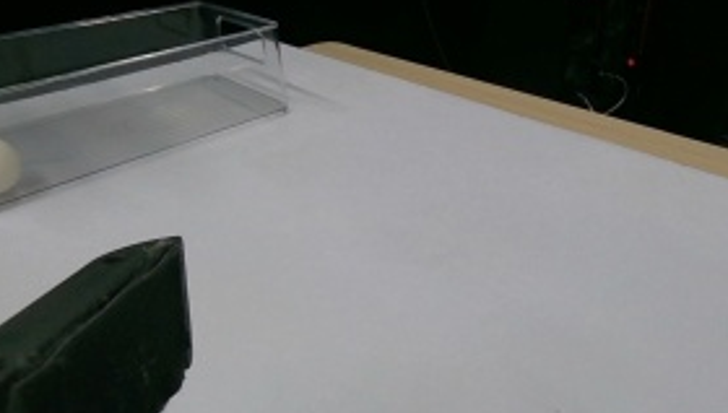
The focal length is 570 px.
nearer to lens (the surface at [274, 164] / the surface at [3, 406]): The surface at [3, 406].
depth of the surface at [11, 107]: 41 cm.
the surface at [601, 9] depth: 159 cm.
camera-nearest of the surface at [375, 29] and the surface at [373, 276]: The surface at [373, 276].
measured depth of the surface at [646, 154]: 40 cm.
